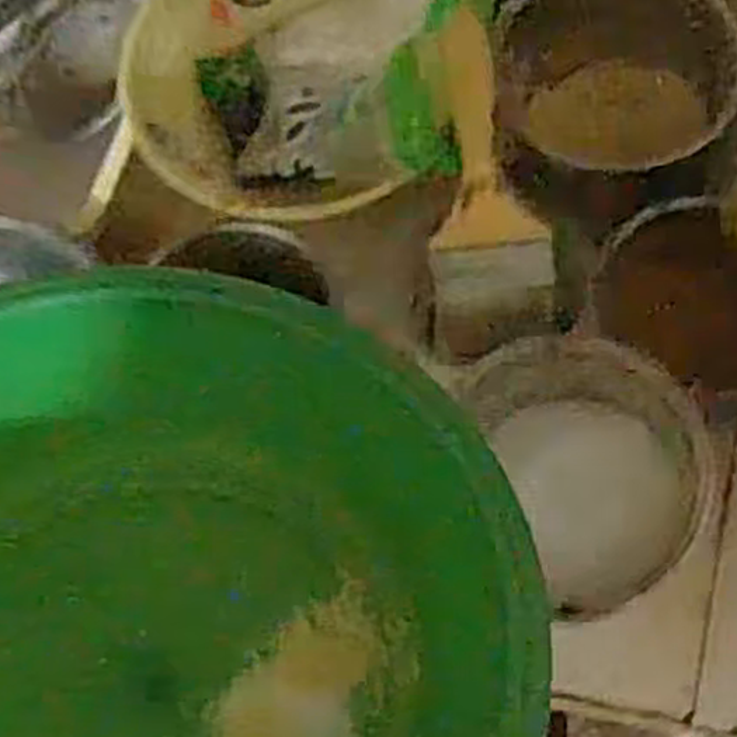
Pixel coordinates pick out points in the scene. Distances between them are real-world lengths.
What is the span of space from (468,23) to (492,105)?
4.2cm

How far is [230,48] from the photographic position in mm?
685

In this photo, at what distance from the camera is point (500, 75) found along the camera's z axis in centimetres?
59.4

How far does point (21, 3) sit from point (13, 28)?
0.059 ft

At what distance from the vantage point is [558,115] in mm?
590

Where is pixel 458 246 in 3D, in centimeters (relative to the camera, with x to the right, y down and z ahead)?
(5.0, -6.5, 59.7)

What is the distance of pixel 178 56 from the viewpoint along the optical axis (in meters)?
0.68

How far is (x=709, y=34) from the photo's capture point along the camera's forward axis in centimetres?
58.0

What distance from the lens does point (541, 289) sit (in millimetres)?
596

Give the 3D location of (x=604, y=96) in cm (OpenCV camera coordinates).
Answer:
(12.8, -14.6, 59.0)

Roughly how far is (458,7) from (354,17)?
0.418ft

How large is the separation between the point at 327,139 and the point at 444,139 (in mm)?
61

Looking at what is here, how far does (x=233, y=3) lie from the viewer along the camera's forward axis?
0.68 metres

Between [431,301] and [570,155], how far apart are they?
0.354 feet

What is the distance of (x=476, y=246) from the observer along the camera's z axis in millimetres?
597

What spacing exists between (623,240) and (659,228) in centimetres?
2.0

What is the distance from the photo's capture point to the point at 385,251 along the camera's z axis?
0.59 m

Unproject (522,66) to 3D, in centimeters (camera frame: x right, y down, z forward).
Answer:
(8.5, -16.1, 59.7)
